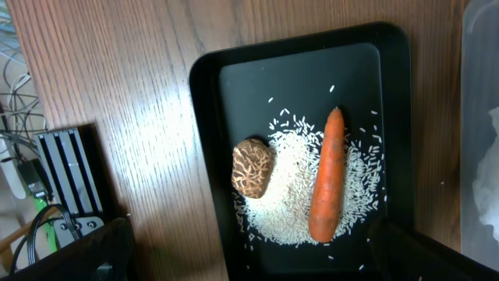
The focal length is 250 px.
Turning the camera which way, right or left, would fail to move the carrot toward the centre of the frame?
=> Left
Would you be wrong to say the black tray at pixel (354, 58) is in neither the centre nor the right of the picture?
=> Yes
